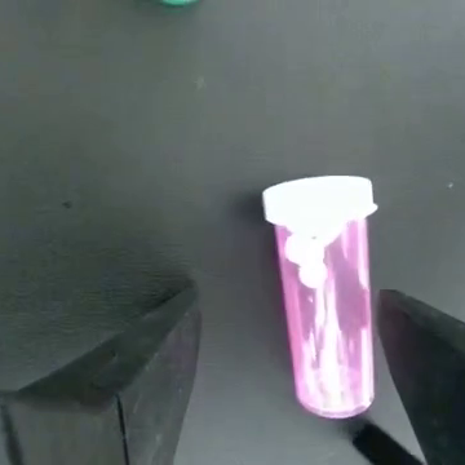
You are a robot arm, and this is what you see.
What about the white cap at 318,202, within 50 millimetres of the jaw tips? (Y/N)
Y.
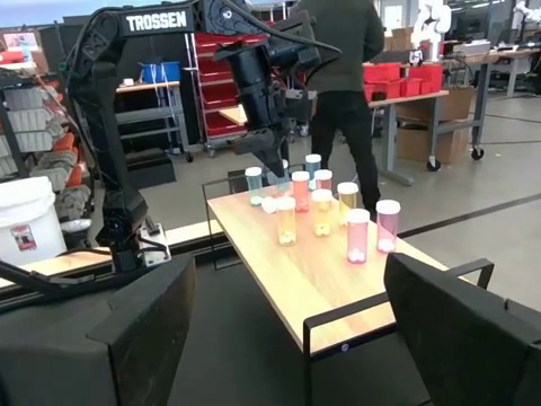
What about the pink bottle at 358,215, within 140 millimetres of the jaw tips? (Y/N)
N.
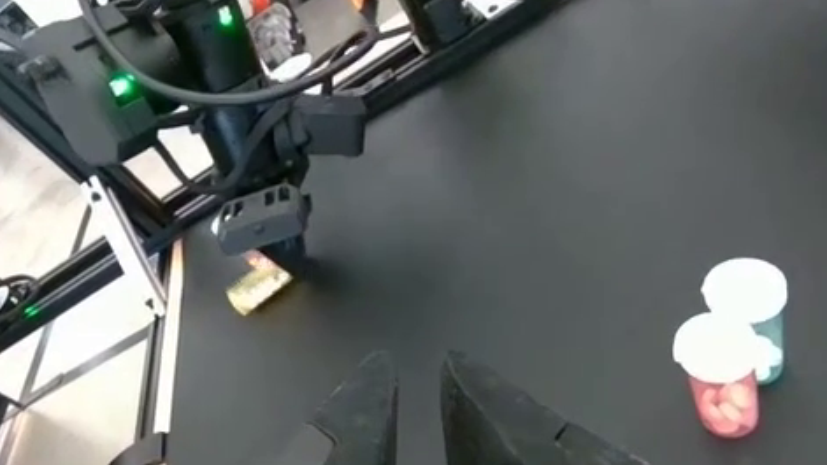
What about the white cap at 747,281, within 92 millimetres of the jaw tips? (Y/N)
N.
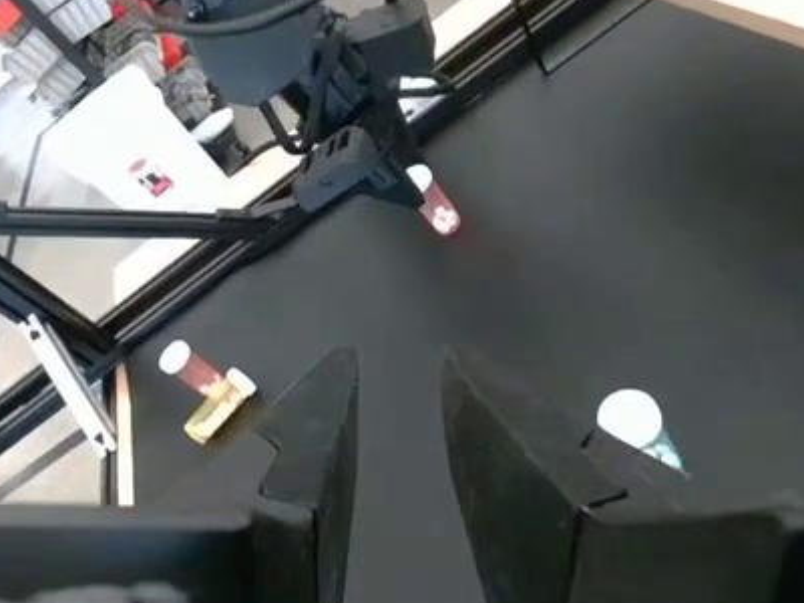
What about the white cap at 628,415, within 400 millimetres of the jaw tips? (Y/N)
Y.
